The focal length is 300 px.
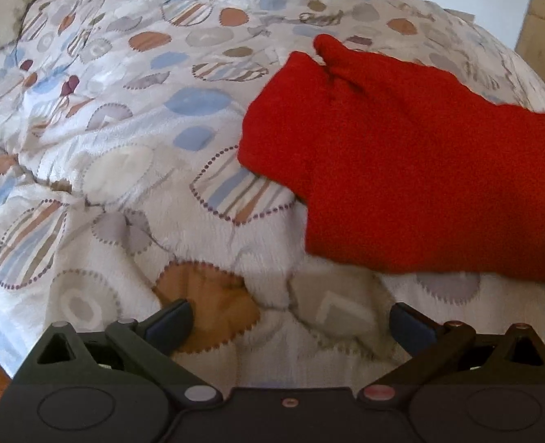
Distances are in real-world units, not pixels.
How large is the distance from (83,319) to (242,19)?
1.586 feet

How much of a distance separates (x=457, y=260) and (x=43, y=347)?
0.201 m

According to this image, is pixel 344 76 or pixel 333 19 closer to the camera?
pixel 344 76

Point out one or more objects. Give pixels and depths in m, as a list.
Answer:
- patterned quilt (124, 146): 0.230 m

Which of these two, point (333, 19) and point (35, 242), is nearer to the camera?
point (35, 242)

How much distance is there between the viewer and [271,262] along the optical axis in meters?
0.166

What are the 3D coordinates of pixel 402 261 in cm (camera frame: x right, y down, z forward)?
(6.9, 2.1, 15.0)

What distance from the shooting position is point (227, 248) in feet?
0.555

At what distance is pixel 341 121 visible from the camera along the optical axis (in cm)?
18.3

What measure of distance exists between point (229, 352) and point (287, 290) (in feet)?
0.151

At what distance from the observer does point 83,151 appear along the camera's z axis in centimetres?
23.1

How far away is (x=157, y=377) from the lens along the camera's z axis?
2.54 inches

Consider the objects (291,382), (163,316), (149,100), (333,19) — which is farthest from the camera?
(333,19)

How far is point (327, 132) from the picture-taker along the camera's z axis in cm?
18.1

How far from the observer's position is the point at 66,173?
0.724 ft

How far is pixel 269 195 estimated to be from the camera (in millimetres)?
191

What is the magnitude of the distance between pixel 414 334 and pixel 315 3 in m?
0.590

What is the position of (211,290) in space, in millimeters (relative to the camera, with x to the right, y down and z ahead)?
(-31, 35, 150)
